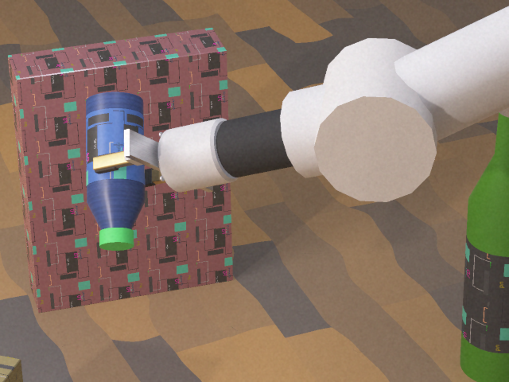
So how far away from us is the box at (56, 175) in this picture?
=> 5.9 feet
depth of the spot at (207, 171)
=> 4.9 feet
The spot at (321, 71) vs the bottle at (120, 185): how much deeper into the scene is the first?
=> 2.6 feet
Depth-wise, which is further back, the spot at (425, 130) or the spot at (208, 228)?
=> the spot at (208, 228)
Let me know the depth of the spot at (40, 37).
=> 8.0 feet
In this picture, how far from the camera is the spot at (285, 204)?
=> 6.7 feet
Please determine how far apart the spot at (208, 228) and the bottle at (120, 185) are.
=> 1.1 feet
